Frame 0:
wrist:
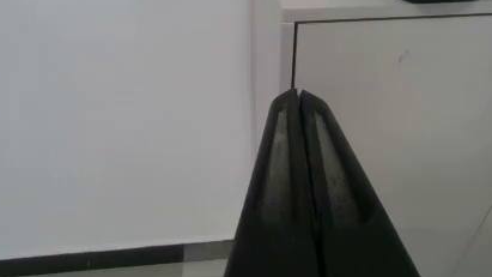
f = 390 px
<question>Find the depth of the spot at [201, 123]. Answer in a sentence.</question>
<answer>In camera coordinates, the spot at [201, 123] has a depth of 29.3 inches.</answer>
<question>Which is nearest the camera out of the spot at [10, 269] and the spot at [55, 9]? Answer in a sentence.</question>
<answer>Between the spot at [10, 269] and the spot at [55, 9], the one more in the foreground is the spot at [55, 9].</answer>
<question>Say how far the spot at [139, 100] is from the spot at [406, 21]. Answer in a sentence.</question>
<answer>The estimated distance from the spot at [406, 21] to the spot at [139, 100] is 20.3 inches.</answer>
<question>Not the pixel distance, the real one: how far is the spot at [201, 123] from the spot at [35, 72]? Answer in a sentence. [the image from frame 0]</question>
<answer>The Euclidean distance from the spot at [201, 123] to the spot at [35, 72] measures 11.4 inches.</answer>
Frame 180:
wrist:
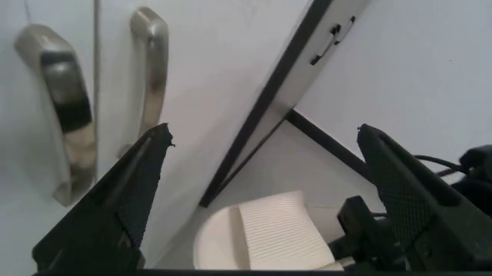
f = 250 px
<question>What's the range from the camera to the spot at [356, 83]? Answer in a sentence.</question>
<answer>The camera's distance to the spot at [356, 83] comes out to 42.9 inches.</answer>
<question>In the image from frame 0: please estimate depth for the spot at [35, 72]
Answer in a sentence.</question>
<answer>The photo places the spot at [35, 72] at a depth of 25.6 inches.</answer>
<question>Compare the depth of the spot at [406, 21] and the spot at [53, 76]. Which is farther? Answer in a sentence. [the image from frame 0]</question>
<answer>Measured from the camera, the farther of the spot at [406, 21] and the spot at [53, 76] is the spot at [53, 76].</answer>
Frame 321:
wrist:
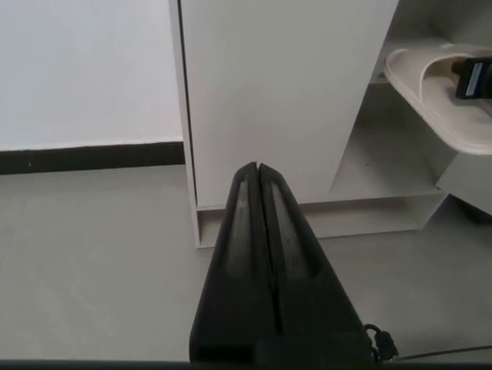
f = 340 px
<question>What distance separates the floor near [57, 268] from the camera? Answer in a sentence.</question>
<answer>Seen from the camera, the floor near [57, 268] lies at a depth of 28.1 inches.</answer>
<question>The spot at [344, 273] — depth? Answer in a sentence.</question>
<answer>The estimated depth of the spot at [344, 273] from the camera is 30.2 inches.</answer>
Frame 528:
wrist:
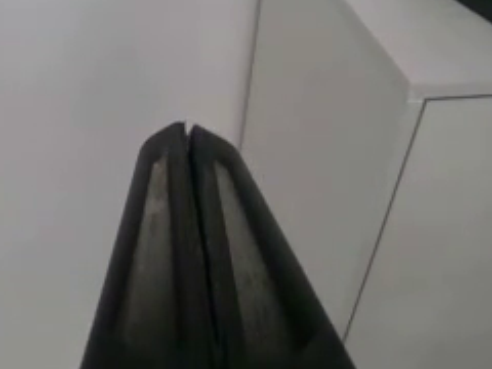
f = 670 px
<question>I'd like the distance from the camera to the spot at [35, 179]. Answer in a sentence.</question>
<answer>The spot at [35, 179] is at a depth of 29.5 inches.</answer>
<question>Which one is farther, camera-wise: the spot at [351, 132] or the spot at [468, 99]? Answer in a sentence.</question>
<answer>Checking the spot at [351, 132] against the spot at [468, 99], the farther from the camera turns out to be the spot at [351, 132].</answer>
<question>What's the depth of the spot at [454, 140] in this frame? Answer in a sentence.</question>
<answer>The distance from the camera to the spot at [454, 140] is 16.9 inches.</answer>
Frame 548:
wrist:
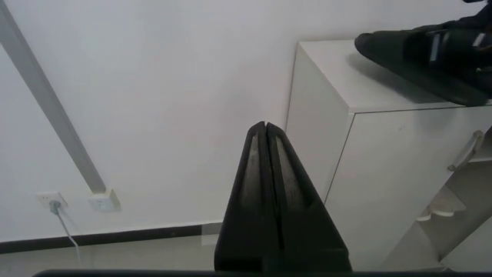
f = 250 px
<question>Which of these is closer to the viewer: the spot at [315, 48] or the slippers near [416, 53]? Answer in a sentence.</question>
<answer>Comparing how far the spot at [315, 48] and the slippers near [416, 53] are from the camera, the nearer is the slippers near [416, 53].</answer>
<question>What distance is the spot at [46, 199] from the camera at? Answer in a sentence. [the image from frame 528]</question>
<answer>The spot at [46, 199] lies at roughly 30.3 inches from the camera.</answer>
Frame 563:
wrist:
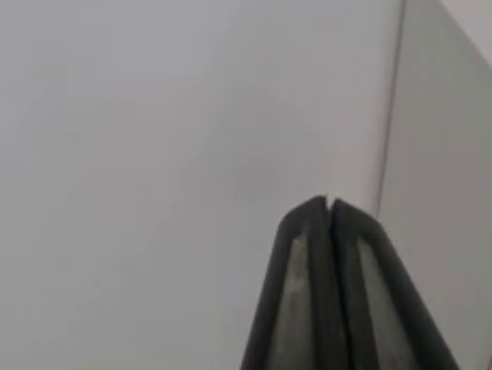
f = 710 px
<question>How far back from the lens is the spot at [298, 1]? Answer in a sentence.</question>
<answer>The spot at [298, 1] sits 26.4 inches from the camera.</answer>
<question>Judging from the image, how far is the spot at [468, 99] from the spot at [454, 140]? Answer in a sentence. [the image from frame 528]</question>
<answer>A string stretched from the spot at [468, 99] to the spot at [454, 140] would measure 1.1 inches.</answer>
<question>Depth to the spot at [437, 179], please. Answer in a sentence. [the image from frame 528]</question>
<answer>The spot at [437, 179] sits 17.7 inches from the camera.</answer>
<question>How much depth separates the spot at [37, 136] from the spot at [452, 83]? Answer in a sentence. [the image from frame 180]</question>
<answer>The depth gap between the spot at [37, 136] and the farther spot at [452, 83] is 33.3 inches.</answer>
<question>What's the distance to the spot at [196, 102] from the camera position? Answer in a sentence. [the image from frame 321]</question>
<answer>From where the picture was taken, the spot at [196, 102] is about 18.9 inches away.</answer>
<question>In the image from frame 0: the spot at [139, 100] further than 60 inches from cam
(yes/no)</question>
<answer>No</answer>
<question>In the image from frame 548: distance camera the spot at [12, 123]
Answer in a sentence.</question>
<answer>Looking through the camera, the spot at [12, 123] is about 25.6 inches away.</answer>
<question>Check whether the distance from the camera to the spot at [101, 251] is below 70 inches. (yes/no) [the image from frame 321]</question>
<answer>Yes</answer>
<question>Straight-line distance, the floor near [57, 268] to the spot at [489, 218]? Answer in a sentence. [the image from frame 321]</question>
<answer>The distance of the floor near [57, 268] from the spot at [489, 218] is about 41.6 inches.</answer>
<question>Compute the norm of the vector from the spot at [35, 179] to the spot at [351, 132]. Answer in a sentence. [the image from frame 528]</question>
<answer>The straight-line distance between the spot at [35, 179] and the spot at [351, 132] is 16.2 inches.</answer>
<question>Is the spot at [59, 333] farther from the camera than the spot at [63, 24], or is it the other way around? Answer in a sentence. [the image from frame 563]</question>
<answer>Out of the spot at [59, 333] and the spot at [63, 24], the one further from the camera is the spot at [59, 333].</answer>
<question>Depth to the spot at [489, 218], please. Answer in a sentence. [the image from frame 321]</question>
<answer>Seen from the camera, the spot at [489, 218] lies at a depth of 34.3 inches.</answer>
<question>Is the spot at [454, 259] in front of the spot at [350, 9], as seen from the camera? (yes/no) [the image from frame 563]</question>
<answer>Yes</answer>
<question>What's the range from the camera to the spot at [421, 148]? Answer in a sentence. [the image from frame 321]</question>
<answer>The distance from the camera to the spot at [421, 148] is 32.0 inches.</answer>
